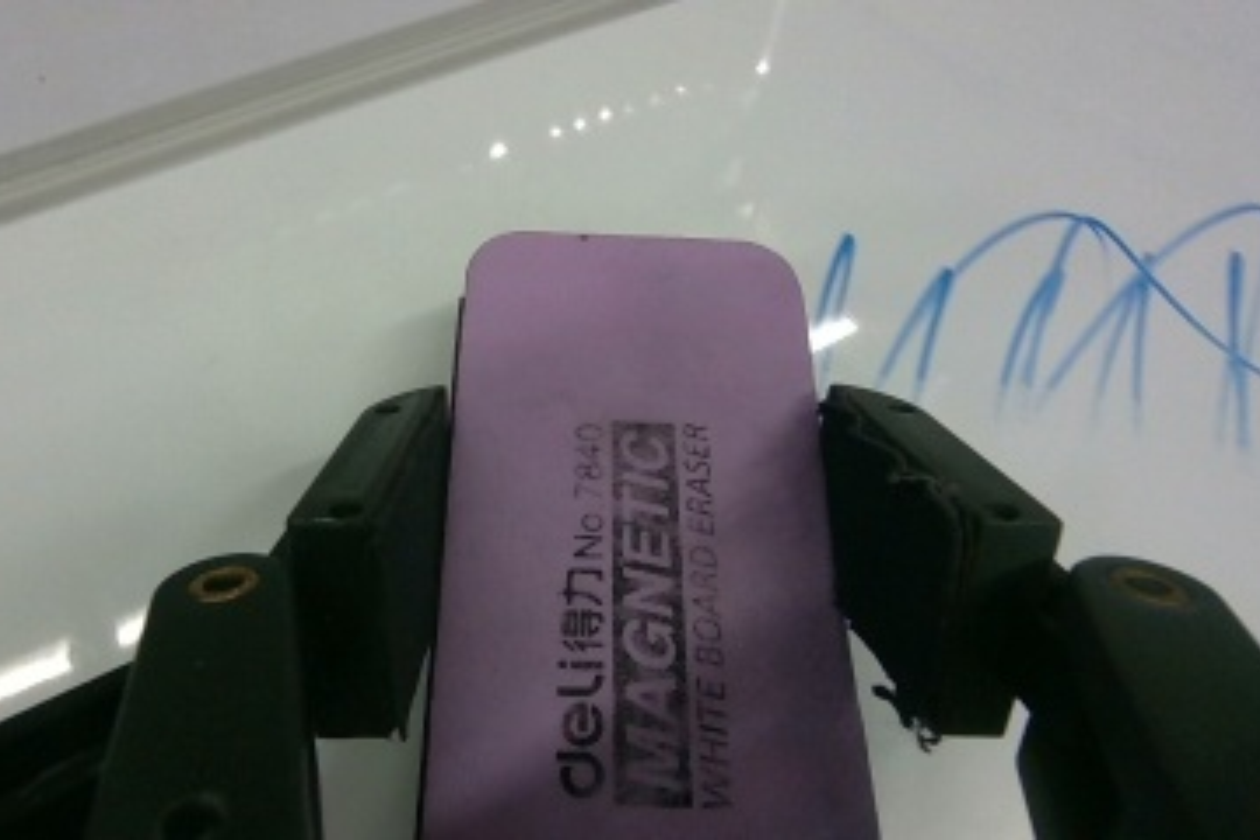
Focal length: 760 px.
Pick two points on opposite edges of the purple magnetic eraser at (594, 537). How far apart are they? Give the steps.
Real size: about 4.3 cm
Endpoints: (449, 537), (827, 537)
Size in the image = 827 - 449 = 378 px
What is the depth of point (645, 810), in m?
0.073
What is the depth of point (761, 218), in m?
0.153
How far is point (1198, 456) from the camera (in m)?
0.133
